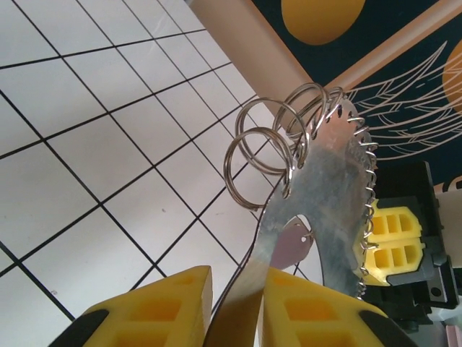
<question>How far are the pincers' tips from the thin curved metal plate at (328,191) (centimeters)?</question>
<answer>5.2 cm</answer>
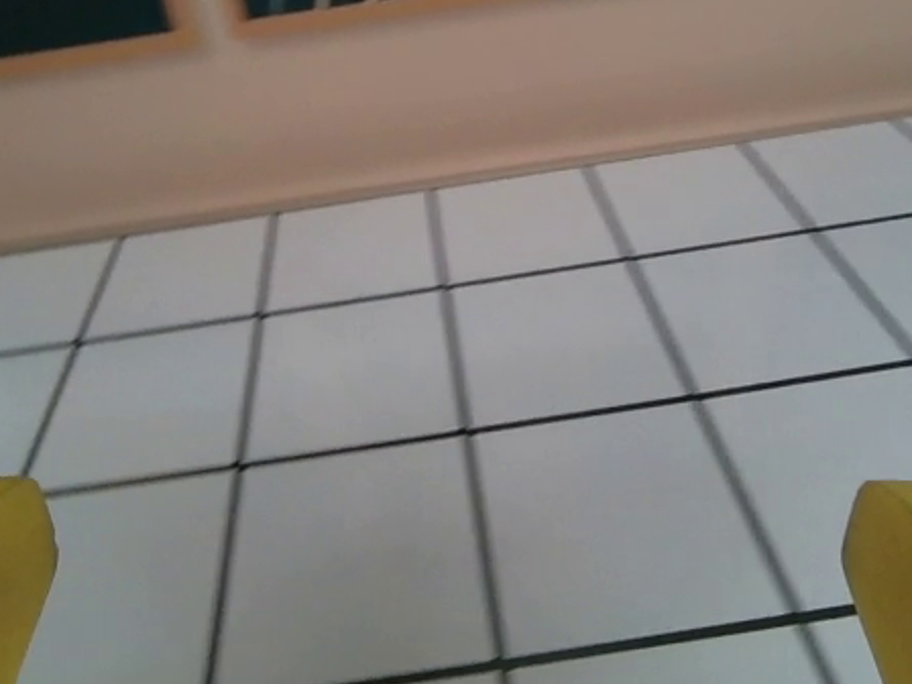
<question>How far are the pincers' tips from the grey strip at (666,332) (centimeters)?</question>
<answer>30.9 cm</answer>
